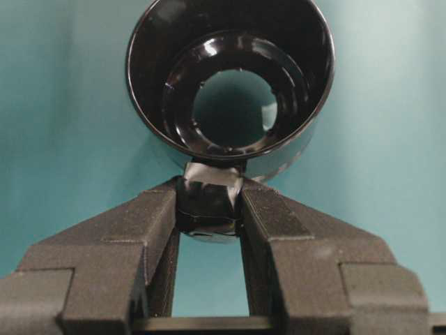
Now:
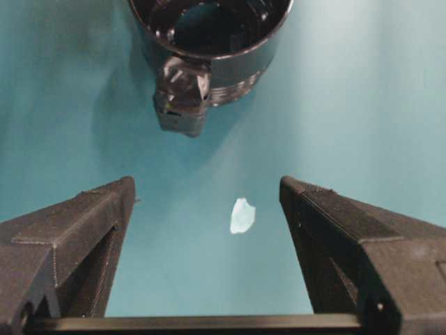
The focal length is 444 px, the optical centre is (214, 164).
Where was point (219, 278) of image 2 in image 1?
out of view
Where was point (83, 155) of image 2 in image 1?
hidden
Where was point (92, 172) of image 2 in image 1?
hidden
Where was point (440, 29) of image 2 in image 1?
out of view
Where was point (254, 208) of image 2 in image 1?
hidden
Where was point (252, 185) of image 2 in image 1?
hidden
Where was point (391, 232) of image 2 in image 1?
on the gripper
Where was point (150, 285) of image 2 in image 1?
out of view
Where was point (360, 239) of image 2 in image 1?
on the gripper
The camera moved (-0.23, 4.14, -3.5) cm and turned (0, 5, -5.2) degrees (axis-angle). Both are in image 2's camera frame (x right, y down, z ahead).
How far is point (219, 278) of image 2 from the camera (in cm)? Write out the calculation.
Same point in image 1: out of view, so can't triangulate
Depth by eye ~ 22.6 cm
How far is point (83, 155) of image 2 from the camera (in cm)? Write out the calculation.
Same point in image 1: hidden, so can't triangulate
Depth by eye ~ 23.9 cm
